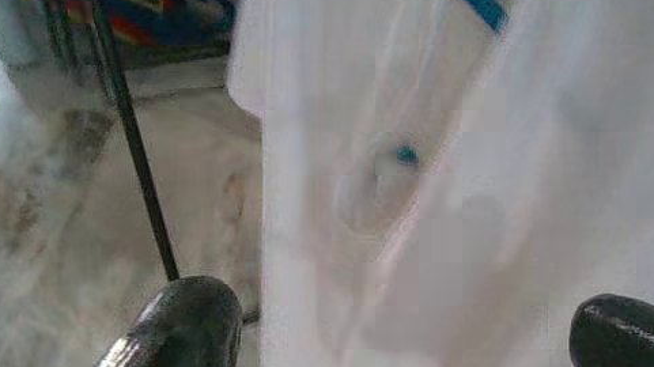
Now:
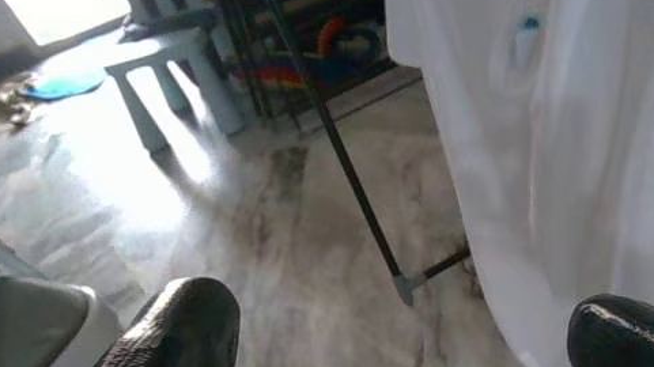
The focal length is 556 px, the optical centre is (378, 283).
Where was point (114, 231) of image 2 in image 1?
out of view
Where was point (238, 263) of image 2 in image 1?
out of view
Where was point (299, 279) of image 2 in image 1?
[60, 294]
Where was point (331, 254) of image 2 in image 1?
[111, 269]
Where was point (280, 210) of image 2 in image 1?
[57, 191]
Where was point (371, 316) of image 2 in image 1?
hidden
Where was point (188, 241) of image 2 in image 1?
out of view
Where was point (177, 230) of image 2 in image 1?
out of view
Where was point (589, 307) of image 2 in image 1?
on the gripper
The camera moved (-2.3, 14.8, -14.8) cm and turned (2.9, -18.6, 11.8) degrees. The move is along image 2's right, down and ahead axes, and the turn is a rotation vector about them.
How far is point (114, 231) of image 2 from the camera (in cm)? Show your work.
Match in image 1: out of view, so can't triangulate
Depth by eye ≈ 142.9 cm
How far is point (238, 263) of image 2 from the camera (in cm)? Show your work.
Match in image 1: out of view, so can't triangulate
Depth by eye ≈ 123.3 cm
